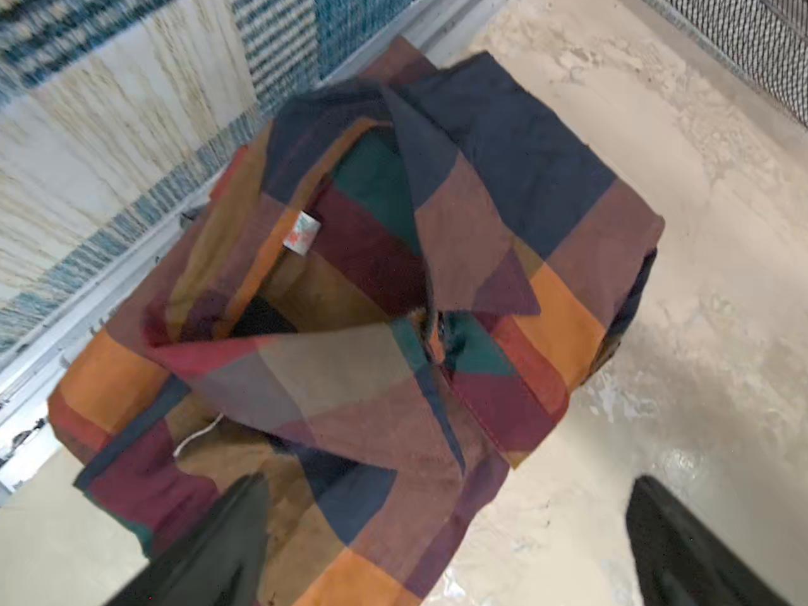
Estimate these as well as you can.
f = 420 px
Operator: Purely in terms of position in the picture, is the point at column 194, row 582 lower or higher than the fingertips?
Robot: Lower.
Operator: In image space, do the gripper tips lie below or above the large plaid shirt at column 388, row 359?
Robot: Below.
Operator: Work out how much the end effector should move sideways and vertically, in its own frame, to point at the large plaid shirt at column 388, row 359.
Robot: 2.1 centimetres to the left and 2.3 centimetres down.
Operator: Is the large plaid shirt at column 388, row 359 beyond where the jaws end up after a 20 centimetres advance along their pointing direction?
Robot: No.
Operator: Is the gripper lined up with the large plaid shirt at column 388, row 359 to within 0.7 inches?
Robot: No.
